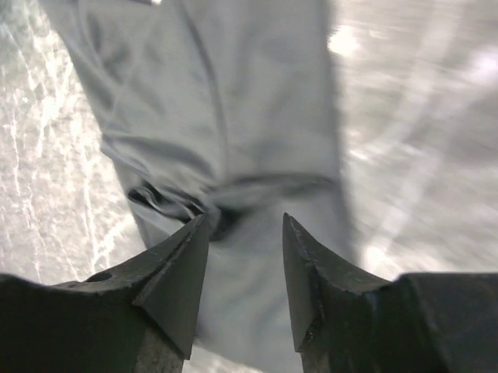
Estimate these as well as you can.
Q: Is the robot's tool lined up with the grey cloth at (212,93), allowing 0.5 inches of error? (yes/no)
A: No
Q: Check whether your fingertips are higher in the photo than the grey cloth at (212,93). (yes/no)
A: No
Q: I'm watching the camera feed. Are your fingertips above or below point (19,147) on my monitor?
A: Below
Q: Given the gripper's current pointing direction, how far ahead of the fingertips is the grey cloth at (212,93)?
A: 4.4 inches
